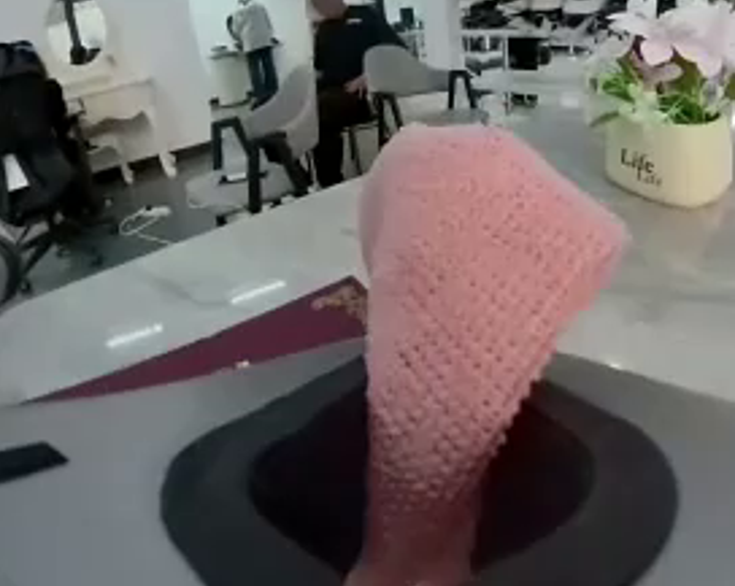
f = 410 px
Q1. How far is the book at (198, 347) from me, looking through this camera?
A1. Roughly 0.23 metres from the viewpoint.

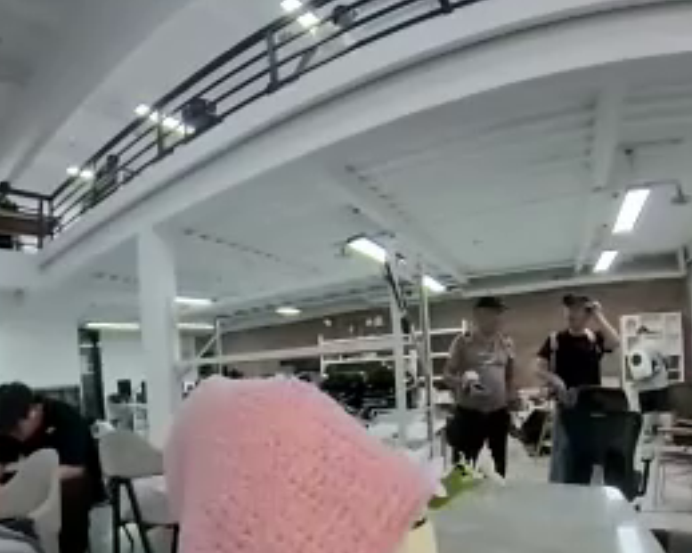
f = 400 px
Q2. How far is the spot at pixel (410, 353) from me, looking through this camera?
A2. Roughly 2.42 metres from the viewpoint.

